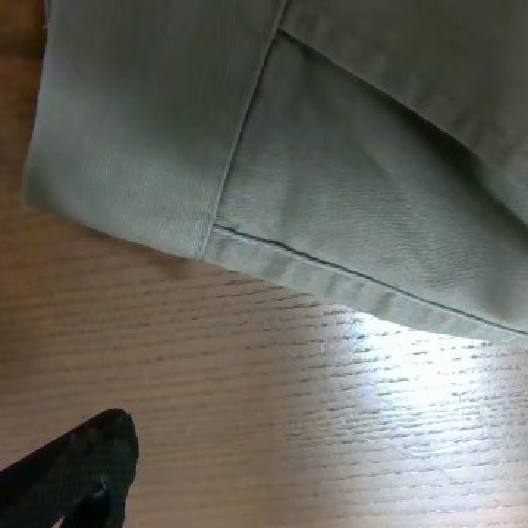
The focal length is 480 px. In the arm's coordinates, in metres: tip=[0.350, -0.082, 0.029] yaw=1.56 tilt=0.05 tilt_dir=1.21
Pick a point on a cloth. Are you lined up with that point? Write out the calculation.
Cloth: pixel (500, 169)
Going straight down, the gripper lands at: (327, 321)
Gap right in the image ≈ 0.040 m
Gap up in the image ≈ 0.043 m
Image right, in the arm's axes = (cos(yaw), sin(yaw)) = (cos(1.56), sin(1.56)) = (0.011, 1.000)
Image up, in the arm's axes = (-sin(yaw), cos(yaw)) = (-1.000, 0.011)
Move = gap right × image right + gap up × image up = 0.040 × (0.011, 1.000) + 0.043 × (-1.000, 0.011) = (-0.043, 0.040) m
Goal = tip + move = (0.350, -0.082) + (-0.043, 0.040) = (0.307, -0.042) m
Length of the move = √((-0.043)² + 0.040²) = 0.059 m
Lined up (within 0.02 m)? 0.059 ≥ 0.02, so no
